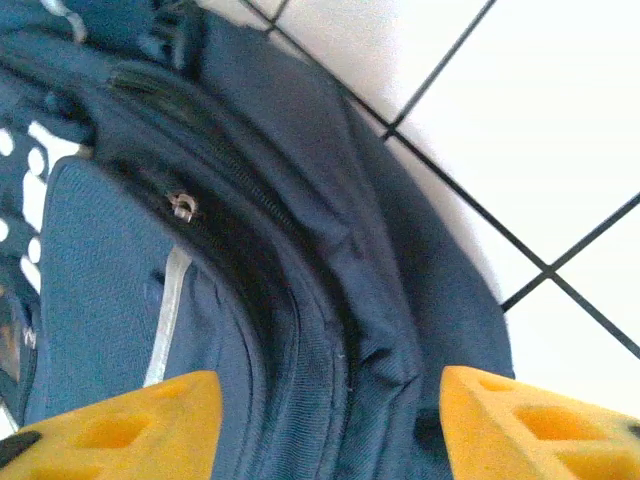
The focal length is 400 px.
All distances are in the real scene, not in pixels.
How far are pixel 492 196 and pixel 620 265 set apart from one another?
57mm

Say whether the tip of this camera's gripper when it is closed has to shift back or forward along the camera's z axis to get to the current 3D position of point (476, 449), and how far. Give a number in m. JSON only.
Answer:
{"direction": "back", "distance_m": 0.021}

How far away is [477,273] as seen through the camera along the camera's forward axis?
0.175 meters

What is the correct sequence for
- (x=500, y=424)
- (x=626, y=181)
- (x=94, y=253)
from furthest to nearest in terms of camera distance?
(x=94, y=253) → (x=626, y=181) → (x=500, y=424)

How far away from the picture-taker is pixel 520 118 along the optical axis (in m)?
0.172

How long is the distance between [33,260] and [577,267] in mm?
317

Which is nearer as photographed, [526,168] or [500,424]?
[500,424]

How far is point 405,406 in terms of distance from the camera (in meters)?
0.148

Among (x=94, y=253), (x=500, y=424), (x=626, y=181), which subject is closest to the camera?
(x=500, y=424)

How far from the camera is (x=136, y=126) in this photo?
0.180 metres

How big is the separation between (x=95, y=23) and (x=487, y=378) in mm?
252

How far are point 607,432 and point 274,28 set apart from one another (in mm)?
242

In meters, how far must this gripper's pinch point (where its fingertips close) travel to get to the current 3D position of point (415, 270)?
0.091

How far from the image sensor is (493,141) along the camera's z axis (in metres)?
0.179

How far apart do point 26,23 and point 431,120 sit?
24.9cm

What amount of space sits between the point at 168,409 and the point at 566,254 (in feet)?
0.553

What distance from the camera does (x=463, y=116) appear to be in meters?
0.184

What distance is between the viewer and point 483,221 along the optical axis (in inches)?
7.30

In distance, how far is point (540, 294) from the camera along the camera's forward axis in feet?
0.579

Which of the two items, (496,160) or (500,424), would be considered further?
(496,160)

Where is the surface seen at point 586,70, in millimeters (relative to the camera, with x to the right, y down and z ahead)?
(108, -70, 158)

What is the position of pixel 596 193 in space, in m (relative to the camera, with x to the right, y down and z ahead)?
(0.114, -0.021, 0.161)

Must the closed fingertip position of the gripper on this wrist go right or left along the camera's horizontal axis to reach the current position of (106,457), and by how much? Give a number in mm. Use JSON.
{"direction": "left", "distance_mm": 34}

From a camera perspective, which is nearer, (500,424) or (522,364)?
(500,424)

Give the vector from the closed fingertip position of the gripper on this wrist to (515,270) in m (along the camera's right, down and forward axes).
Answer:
(0.088, -0.022, 0.088)

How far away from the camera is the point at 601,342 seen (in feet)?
0.547

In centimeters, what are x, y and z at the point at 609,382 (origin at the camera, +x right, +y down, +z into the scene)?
(12.4, 5.9, 16.7)
